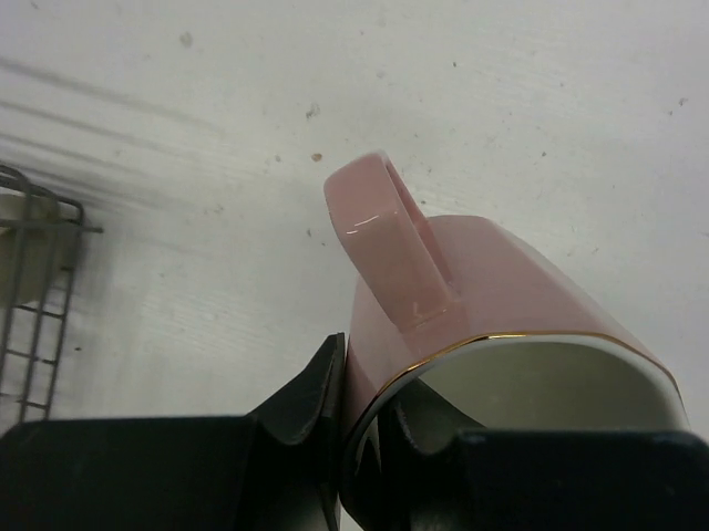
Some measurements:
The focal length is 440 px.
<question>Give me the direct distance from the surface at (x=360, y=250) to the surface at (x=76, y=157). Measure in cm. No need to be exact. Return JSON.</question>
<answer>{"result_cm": 27}</answer>
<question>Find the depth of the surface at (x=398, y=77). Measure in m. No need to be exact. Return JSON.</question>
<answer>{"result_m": 0.26}</answer>
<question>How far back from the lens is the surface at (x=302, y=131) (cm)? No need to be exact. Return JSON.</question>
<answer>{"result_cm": 27}</answer>
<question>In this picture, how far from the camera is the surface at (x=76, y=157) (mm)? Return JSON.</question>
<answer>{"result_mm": 273}</answer>
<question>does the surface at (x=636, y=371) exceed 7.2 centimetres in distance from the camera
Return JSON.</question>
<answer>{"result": true}</answer>
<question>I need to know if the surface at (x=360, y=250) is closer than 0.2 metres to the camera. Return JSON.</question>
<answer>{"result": true}</answer>
